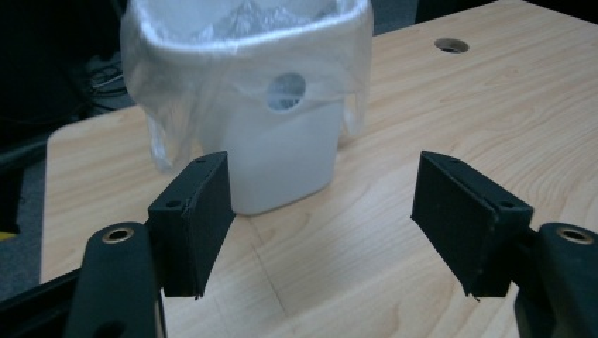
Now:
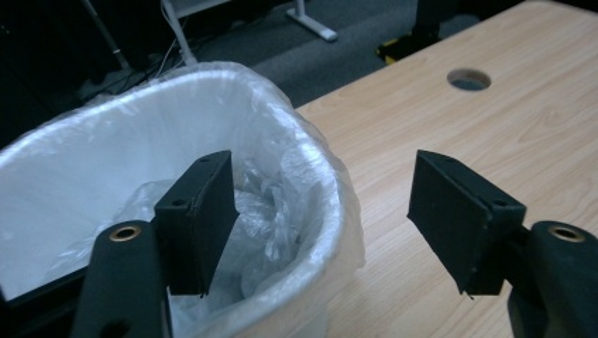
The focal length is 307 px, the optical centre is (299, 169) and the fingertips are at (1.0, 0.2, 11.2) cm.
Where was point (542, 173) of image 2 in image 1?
[499, 104]
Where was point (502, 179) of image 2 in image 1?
[470, 105]
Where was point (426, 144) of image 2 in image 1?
[414, 82]
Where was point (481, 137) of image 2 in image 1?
[457, 80]
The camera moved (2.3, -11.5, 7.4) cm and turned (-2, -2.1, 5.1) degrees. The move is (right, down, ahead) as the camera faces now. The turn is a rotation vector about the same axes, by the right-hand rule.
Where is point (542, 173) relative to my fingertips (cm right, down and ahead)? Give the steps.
Match in image 1: (499, 104)
Lens distortion: small
With the camera's turn undone = (499, 104) rotated by (2, 2.1, -5.1) degrees = (510, 72)
Disparity in y = 72 - 173 = -101 px
Pixels from centre = 72 - 169 = -97 px
Depth = (focal length * move down - pixels from centre * move ahead) / disparity = (307 * (-11.5) - (-97) * 7.4) / (-101) = (-3530.5 - (-717.8)) / (-101) = -2812.7 / (-101) = 27.8 cm
Right of the camera ~ 22.3 cm
Down from the camera ~ 0.4 cm
Offset = (right, down, depth) - fingertips = (22.3, 0.4, 27.8) - (1.0, 0.2, 11.2) = (21.3, 0.2, 16.6) cm
Is that point where the fingertips would close? no
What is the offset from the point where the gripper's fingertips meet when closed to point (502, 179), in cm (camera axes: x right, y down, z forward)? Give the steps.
Match in image 1: (470, 105)
Lens distortion: small
With the camera's turn undone = (470, 105) rotated by (2, 2.1, -5.1) degrees = (480, 76)
Disparity in y = 76 - 179 = -103 px
Pixels from centre = 76 - 169 = -93 px
Depth = (focal length * move down - pixels from centre * move ahead) / disparity = (307 * (-11.5) - (-93) * 7.4) / (-103) = (-3530.5 - (-688.2)) / (-103) = -2842.3 / (-103) = 27.6 cm
Right of the camera ~ 18.5 cm
Down from the camera ~ 0.9 cm
Offset = (right, down, depth) - fingertips = (18.5, 0.9, 27.6) - (1.0, 0.2, 11.2) = (17.5, 0.7, 16.4) cm
Is that point where the fingertips would close? no
